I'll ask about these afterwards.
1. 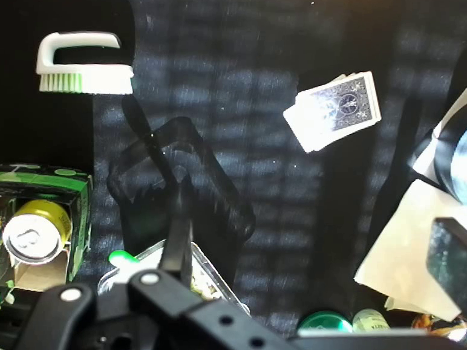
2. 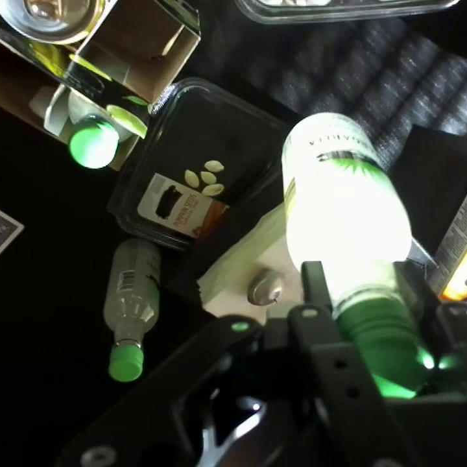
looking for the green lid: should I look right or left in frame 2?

right

